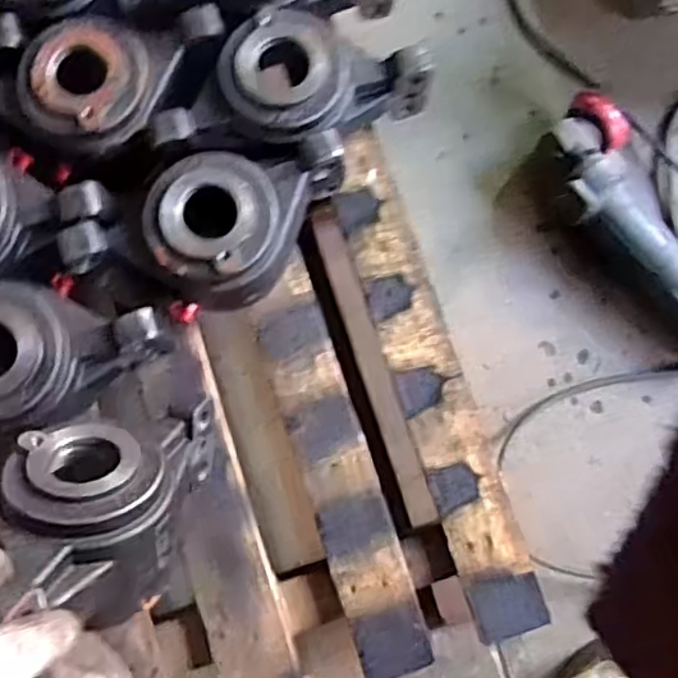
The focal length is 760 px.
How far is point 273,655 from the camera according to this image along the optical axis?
594mm

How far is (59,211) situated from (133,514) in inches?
9.65

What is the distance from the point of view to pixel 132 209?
0.595m

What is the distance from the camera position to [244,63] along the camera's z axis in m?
0.570

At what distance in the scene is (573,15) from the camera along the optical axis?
83.7cm

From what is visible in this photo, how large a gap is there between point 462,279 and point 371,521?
0.862ft

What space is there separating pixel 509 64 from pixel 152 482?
0.570 m

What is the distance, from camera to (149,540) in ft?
1.600

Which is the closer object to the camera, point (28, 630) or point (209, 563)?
point (28, 630)

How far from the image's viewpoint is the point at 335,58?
58.5 centimetres

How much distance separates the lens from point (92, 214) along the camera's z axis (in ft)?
1.874

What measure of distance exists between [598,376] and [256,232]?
1.204 feet

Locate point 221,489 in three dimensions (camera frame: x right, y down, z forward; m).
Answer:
(-0.094, 0.119, 0.618)

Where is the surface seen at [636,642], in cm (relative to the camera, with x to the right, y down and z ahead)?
(10.5, 10.6, 27.3)

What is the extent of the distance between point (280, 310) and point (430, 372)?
0.136 m

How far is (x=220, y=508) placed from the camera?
0.616 metres

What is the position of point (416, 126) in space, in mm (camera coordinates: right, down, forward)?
(78, -217, 761)

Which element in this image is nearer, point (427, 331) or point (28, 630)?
point (28, 630)

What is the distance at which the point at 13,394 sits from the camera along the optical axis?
0.538m

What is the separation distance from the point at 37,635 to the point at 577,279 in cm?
55.7
